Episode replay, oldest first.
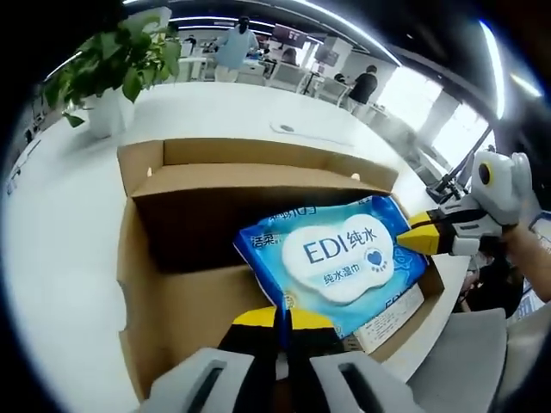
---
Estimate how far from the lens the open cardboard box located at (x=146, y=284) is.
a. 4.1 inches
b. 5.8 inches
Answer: a. 4.1 inches
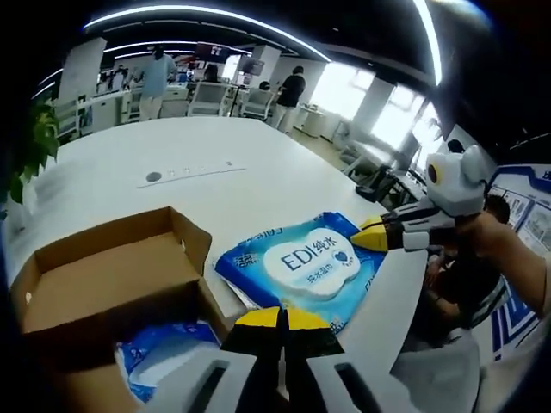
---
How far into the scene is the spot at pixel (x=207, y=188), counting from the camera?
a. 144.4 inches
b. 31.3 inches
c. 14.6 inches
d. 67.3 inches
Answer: c. 14.6 inches
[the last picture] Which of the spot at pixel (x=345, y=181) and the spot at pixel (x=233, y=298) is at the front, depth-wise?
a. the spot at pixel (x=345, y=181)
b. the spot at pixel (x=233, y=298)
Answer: b. the spot at pixel (x=233, y=298)
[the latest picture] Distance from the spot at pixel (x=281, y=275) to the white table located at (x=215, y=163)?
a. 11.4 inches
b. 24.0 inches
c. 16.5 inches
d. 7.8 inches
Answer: c. 16.5 inches
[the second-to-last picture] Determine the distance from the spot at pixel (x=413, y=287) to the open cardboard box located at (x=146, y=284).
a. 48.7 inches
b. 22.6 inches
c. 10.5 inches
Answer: c. 10.5 inches
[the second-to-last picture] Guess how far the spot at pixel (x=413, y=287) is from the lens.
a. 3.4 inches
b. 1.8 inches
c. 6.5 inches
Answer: c. 6.5 inches
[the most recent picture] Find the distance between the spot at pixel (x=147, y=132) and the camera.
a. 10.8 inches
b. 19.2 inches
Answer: b. 19.2 inches
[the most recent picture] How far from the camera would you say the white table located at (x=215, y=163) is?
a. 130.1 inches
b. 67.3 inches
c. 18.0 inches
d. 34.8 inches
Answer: c. 18.0 inches
